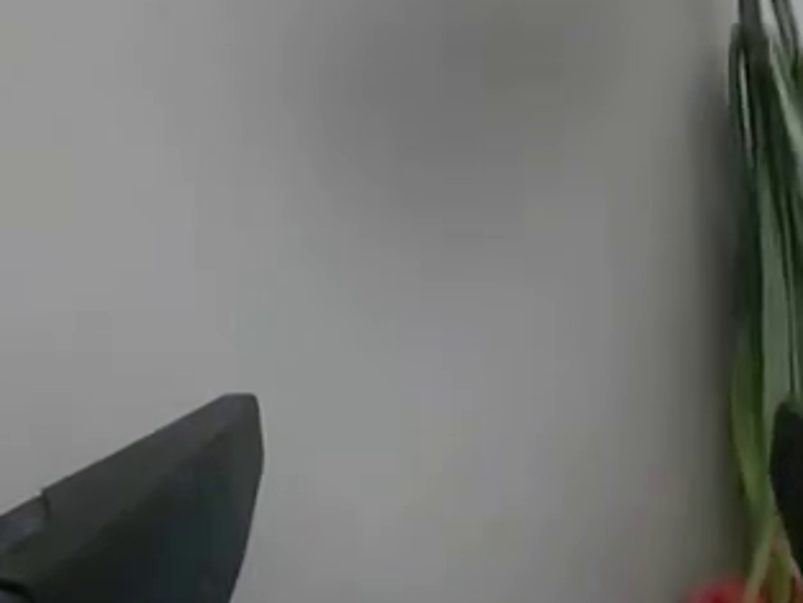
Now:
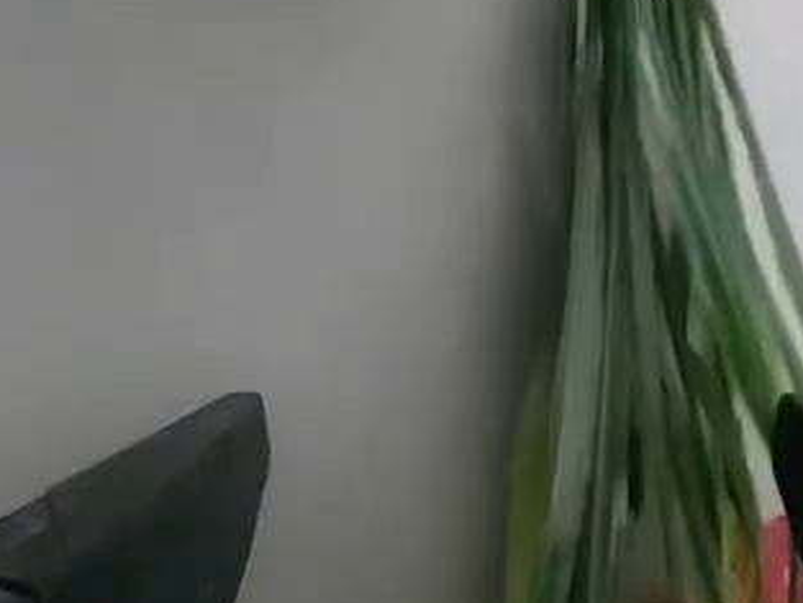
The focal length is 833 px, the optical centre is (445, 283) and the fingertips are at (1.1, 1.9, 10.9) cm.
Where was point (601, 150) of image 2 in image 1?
[772, 189]
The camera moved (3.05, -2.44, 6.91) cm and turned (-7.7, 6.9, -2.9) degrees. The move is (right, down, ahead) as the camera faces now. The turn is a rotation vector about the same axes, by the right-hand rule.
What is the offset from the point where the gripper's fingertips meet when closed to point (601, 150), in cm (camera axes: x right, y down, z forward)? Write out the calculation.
Same point in image 1: (772, 189)
Lens distortion: small
Corrected for the turn = (772, 189) rotated by (7.7, -6.9, 2.9) degrees = (674, 93)
Disparity in x = 674 - 601 = 73 px
Pixels from centre = 674 - 445 = 229 px
Depth = (focal length · move right - pixels from centre · move ahead) / disparity = (833 · 3.05 - 229 · 6.91) / 73 = (2540.65 - 1582.39) / 73 = 958.26 / 73 = 13.1 cm
Right of the camera = (x - centre x) · depth / focal length = (601 - 445) · 13.1 / 833 = 2.5 cm
Down from the camera = (y - centre y) · depth / focal length = (150 - 283) · 13.1 / 833 = -2.1 cm
From the fingertips = (right, down, depth) - fingertips = (2.5, -2.1, 13.1) - (1.1, 1.9, 10.9) = (1.4, -4.0, 2.2) cm
Between the fingers? no
